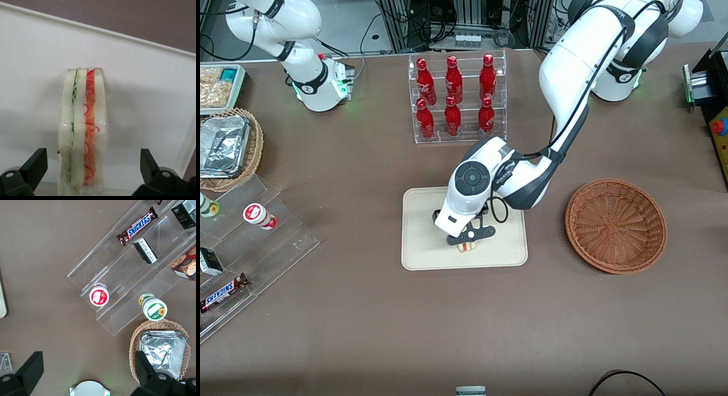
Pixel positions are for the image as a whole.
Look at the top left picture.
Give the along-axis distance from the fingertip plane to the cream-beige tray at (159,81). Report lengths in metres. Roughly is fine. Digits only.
0.08
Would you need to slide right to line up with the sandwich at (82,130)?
No.
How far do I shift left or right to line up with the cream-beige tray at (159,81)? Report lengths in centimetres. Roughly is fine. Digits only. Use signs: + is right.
+9
